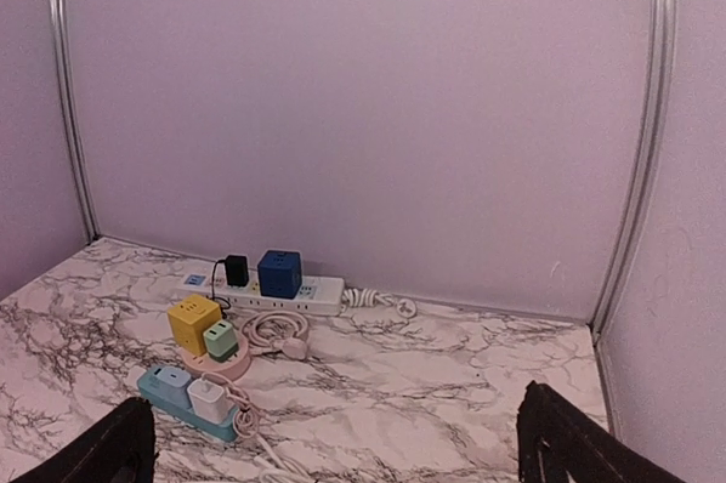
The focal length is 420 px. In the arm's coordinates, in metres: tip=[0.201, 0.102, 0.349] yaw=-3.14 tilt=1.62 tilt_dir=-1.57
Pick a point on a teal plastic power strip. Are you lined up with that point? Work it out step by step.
Teal plastic power strip: pixel (163, 385)
Spot straight below the gripper: below the image
Gap right in the image ≈ -0.209 m
Gap up in the image ≈ 0.271 m
Image right, in the arm's axes = (cos(yaw), sin(yaw)) = (cos(-3.14), sin(-3.14)) = (-1.000, -0.002)
Image up, in the arm's axes = (-sin(yaw), cos(yaw)) = (0.002, -1.000)
Move = gap right * image right + gap up * image up = -0.209 * (-1.000, -0.002) + 0.271 * (0.002, -1.000) = (0.210, -0.271) m
Goal = tip + move = (0.201, 0.102) + (0.210, -0.271) = (0.411, -0.169) m
Distance to move = sqrt(0.210^2 + (-0.271)^2) = 0.343 m
Lined up (within 0.02 m)? 0.343 >= 0.02, so no
